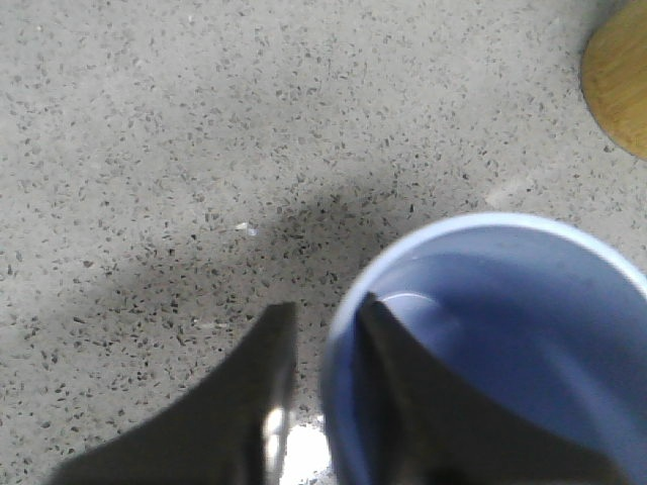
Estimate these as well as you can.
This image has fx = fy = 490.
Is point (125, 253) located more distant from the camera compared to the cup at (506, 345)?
Yes
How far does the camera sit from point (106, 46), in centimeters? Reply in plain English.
The distance between the lens and point (106, 46) is 21.1cm.
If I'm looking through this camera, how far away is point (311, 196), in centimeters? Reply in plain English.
Point (311, 196) appears at a camera distance of 21.2cm.
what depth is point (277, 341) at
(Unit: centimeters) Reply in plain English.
The estimated depth of point (277, 341) from the camera is 9.6cm.
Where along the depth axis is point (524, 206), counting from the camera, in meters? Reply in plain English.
From the viewpoint of this photo, point (524, 206) is 0.224m away.
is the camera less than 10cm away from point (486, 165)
No
